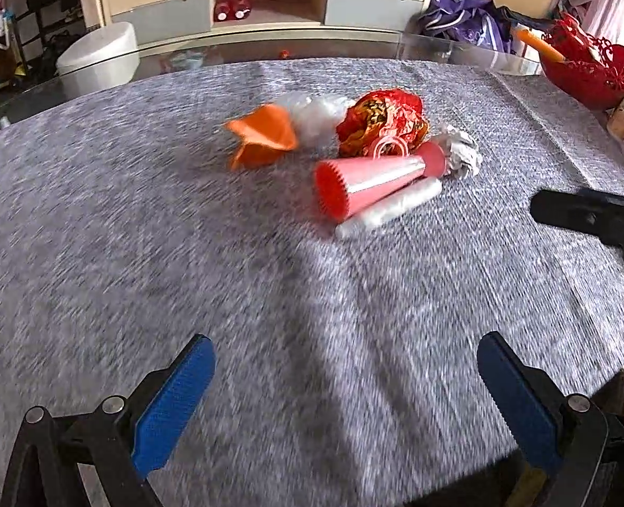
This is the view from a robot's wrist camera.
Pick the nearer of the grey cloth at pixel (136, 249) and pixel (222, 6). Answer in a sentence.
When the grey cloth at pixel (136, 249) and pixel (222, 6) are compared by distance to the camera, the closer is the grey cloth at pixel (136, 249).
